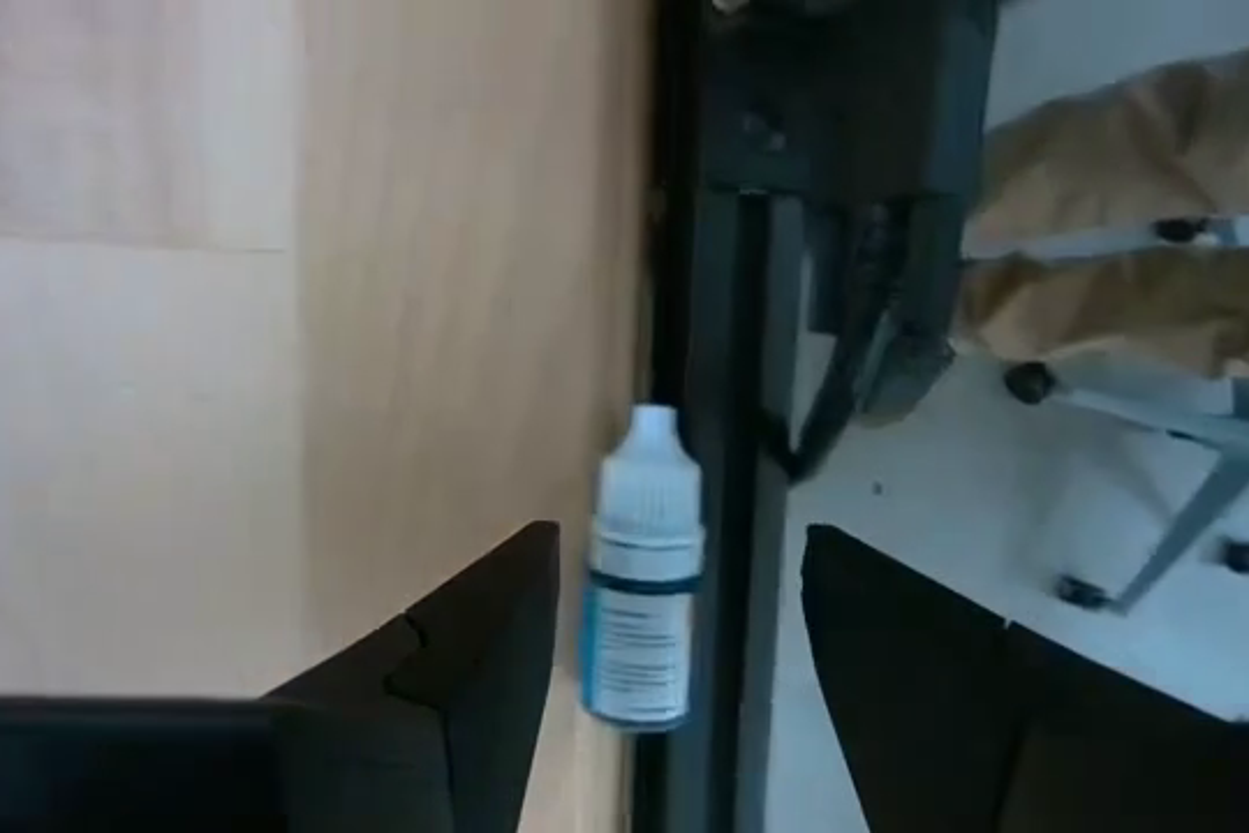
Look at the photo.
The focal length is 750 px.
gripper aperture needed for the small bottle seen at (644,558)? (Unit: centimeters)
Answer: 1.7
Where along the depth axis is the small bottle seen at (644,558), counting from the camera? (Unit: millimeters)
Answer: 112
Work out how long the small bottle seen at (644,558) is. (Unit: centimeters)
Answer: 5.0
